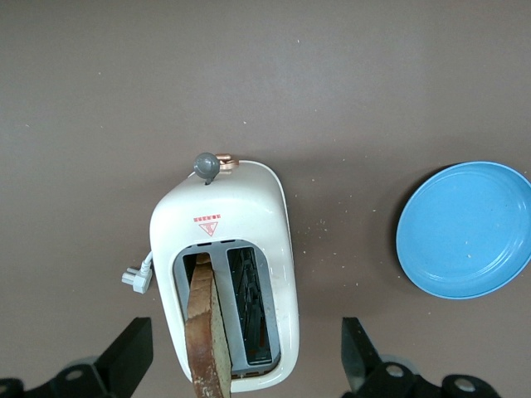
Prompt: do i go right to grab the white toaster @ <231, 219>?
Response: nope

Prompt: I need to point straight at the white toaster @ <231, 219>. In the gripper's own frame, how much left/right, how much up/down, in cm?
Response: left 2.3 centimetres, up 3.7 centimetres

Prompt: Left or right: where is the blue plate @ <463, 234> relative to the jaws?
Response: right

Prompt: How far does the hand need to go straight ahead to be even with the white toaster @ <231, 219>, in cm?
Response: 12.3 centimetres

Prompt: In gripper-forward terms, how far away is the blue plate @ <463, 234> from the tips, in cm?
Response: 29.3 centimetres

